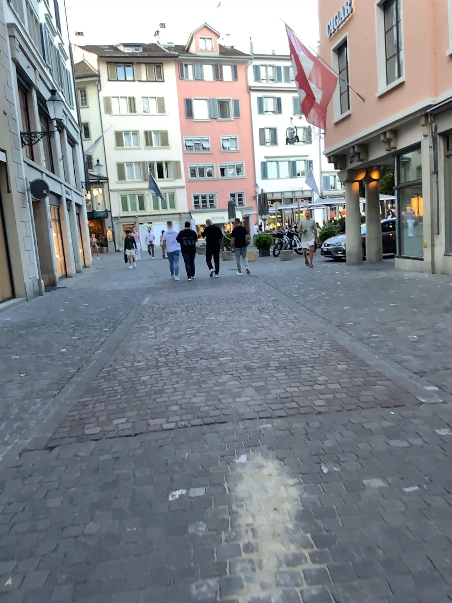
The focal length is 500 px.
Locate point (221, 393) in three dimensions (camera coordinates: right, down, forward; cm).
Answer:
(-3, 78, 396)

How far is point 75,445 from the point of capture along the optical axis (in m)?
3.22

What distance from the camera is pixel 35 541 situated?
219cm

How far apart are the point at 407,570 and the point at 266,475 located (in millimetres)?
879

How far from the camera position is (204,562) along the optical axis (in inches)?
75.0

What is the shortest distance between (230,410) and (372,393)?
3.43ft

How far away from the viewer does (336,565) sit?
1.83 metres

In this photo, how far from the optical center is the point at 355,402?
11.5ft

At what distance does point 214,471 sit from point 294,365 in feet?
6.86

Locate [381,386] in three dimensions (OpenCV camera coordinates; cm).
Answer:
(119, 69, 382)

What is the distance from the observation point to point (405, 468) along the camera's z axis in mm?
2500

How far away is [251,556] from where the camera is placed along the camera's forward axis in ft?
6.30

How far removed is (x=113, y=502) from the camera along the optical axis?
245 cm

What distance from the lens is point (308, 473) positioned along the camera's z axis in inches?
99.7

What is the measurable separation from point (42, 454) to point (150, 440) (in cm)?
68

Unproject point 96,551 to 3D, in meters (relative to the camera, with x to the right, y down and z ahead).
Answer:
(-0.53, 1.05, 2.07)
